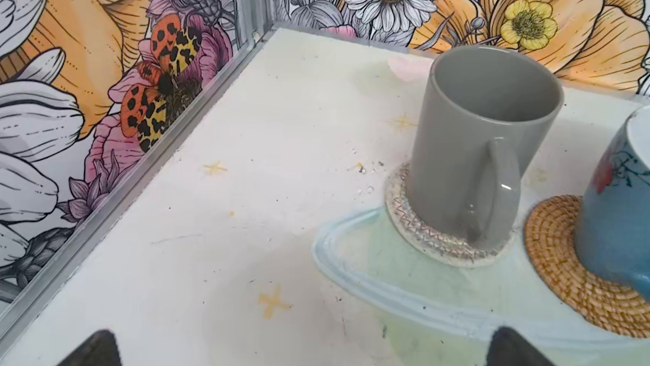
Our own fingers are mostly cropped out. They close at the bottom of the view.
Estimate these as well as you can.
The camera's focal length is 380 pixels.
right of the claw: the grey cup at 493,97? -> yes
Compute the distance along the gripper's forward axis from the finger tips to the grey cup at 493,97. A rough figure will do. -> Estimated 20 centimetres.
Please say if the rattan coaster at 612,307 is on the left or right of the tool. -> From what I can see, right.
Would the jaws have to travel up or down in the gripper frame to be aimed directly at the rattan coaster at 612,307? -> It's down.
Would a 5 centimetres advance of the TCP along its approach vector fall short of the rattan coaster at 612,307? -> yes
